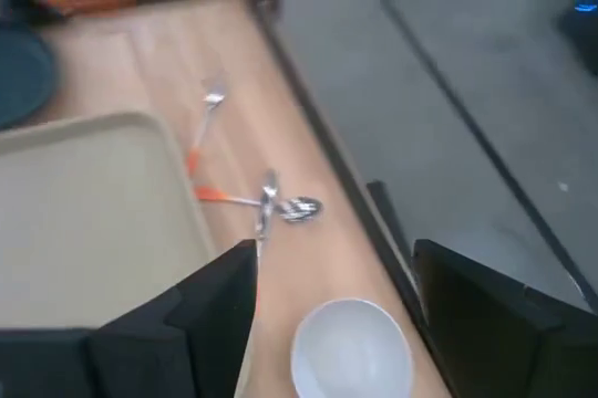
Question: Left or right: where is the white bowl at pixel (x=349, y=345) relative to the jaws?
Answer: right

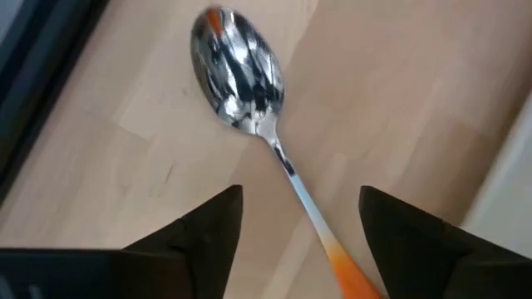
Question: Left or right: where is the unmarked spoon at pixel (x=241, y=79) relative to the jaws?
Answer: left

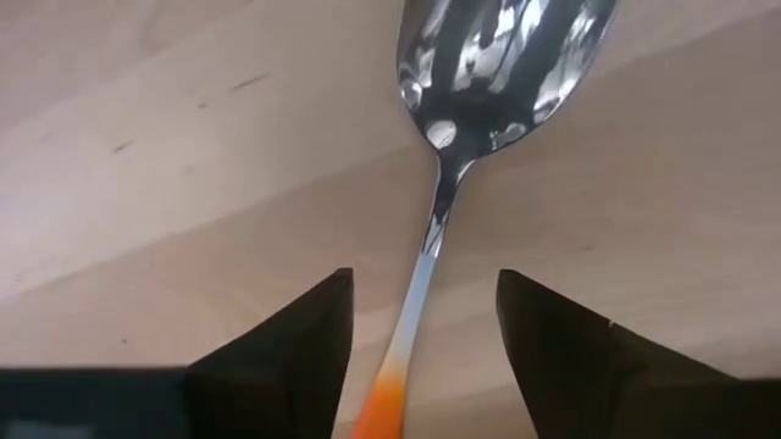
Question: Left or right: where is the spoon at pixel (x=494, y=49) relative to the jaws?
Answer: right

